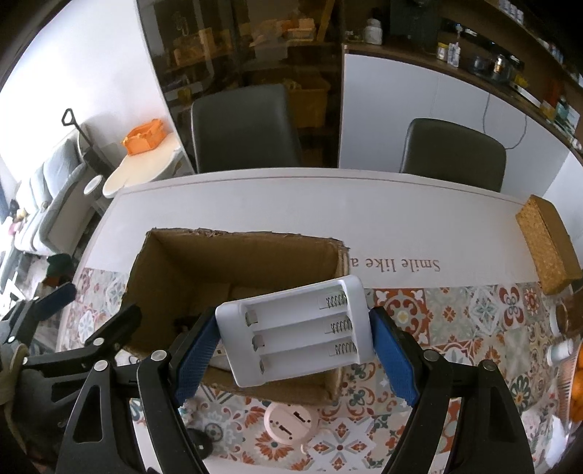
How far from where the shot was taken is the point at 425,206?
1.419 feet

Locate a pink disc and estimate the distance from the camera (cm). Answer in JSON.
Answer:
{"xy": [292, 425], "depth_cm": 21.8}

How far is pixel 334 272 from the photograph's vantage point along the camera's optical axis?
0.265 m

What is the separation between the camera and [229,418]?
0.251 meters

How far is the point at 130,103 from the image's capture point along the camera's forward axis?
1018 mm

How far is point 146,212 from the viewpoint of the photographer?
485mm

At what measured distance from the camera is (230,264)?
282 mm

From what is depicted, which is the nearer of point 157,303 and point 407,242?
point 157,303

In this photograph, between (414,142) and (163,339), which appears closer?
(163,339)

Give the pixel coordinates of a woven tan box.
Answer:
[548, 243]

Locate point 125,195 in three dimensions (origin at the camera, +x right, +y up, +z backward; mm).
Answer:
(-530, 173, -540)

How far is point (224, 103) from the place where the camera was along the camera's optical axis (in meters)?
0.652

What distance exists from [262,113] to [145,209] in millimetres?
507

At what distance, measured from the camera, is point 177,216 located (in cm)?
46.4

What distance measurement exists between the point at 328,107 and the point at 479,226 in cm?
86.8

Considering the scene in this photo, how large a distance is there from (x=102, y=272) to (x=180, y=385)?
0.545 m

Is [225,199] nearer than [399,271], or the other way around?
[399,271]

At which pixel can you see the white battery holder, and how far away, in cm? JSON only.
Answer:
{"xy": [294, 334], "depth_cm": 10.7}

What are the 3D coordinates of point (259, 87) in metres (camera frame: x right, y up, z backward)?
(-0.123, 0.570, -0.627)

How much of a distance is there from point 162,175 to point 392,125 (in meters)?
1.161
